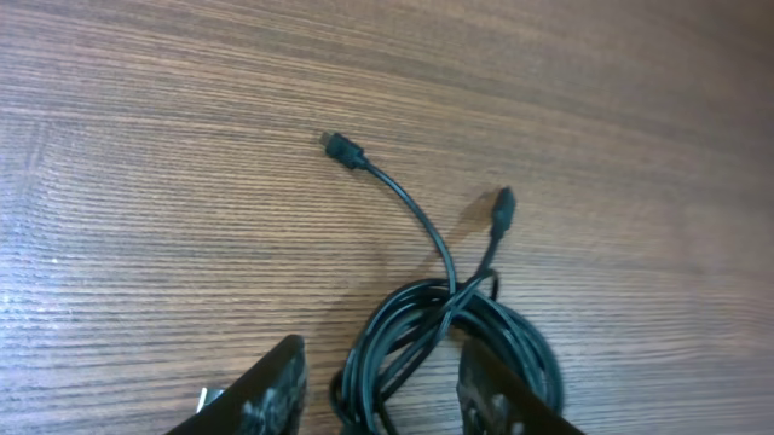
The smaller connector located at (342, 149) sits 10.7cm from the gripper's fingertips.
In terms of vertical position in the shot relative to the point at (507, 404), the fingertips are further up.
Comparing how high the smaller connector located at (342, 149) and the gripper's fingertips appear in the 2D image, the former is higher.
